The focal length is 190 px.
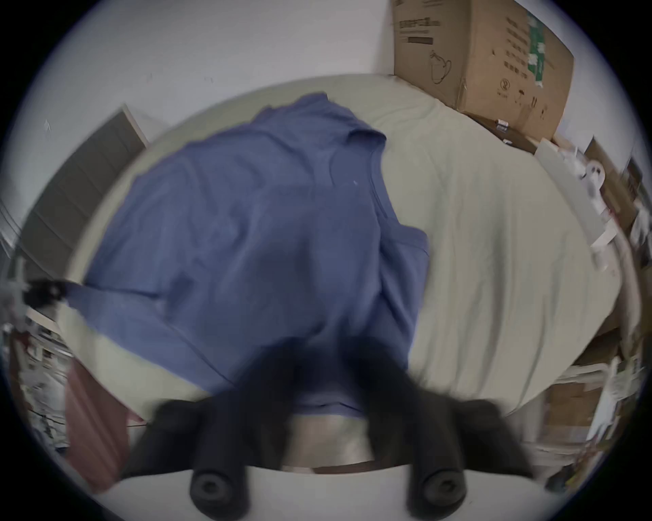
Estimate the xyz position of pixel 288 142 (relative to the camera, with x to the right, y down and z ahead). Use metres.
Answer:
(-0.055, -0.171, 0.243)

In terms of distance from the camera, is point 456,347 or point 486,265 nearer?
point 456,347

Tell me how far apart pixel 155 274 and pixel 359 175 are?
263 mm

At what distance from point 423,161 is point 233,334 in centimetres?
29.5

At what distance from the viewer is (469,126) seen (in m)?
0.287

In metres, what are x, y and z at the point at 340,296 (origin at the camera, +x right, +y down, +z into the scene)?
(0.011, 0.026, 0.136)

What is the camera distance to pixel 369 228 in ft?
0.543

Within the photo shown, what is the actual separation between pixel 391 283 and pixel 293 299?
2.92 inches

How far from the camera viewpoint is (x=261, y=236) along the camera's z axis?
0.172 meters

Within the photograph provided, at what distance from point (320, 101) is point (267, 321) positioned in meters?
0.458

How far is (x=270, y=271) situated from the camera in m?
0.153

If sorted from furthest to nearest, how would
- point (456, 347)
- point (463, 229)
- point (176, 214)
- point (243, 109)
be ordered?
point (243, 109), point (176, 214), point (463, 229), point (456, 347)

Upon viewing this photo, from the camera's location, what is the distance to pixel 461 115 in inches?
12.57

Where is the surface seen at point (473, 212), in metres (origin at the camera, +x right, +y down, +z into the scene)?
(0.169, -0.055, 0.174)

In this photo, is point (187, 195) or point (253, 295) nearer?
point (253, 295)

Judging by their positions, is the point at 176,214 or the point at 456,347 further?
the point at 176,214

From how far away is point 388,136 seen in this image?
0.256 meters

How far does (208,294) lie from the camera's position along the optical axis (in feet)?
0.476

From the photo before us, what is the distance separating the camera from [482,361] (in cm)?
10.9

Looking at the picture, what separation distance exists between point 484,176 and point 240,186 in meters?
0.340

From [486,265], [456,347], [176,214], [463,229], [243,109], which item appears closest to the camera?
[456,347]

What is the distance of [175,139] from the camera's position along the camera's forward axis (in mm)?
453

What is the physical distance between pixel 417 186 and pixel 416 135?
5.62 inches
